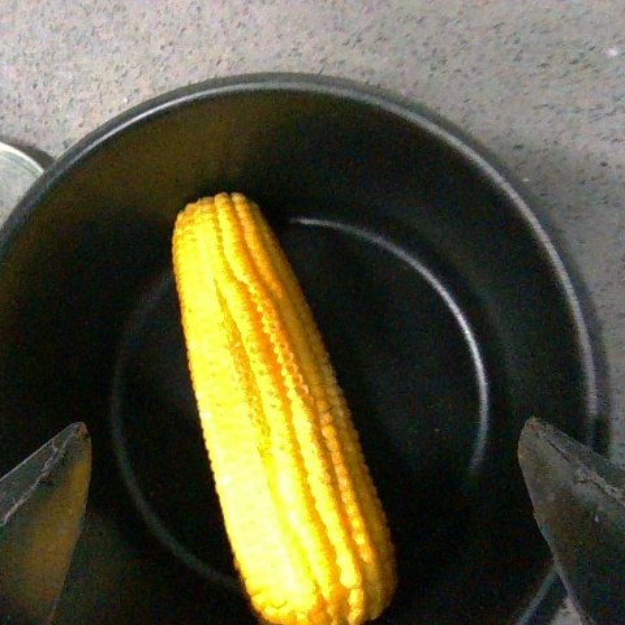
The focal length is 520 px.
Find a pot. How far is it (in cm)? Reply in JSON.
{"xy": [444, 298], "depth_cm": 19.4}
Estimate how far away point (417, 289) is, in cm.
19.8
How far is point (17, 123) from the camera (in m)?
0.269
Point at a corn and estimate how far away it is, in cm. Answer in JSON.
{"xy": [300, 501], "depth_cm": 15.0}
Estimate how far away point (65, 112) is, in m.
0.264
